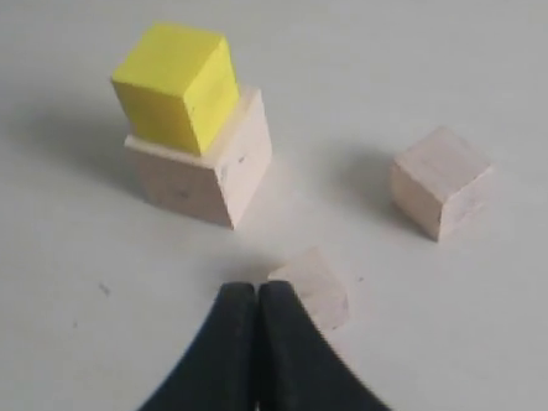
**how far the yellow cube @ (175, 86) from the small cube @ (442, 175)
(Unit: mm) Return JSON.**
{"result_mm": 194}

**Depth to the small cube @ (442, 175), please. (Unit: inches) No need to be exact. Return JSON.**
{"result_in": 17}

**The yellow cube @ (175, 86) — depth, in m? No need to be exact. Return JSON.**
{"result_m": 0.40}

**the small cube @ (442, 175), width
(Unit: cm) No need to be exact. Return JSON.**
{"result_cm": 7}

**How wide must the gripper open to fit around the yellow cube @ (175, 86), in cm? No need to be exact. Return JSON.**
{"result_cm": 9}

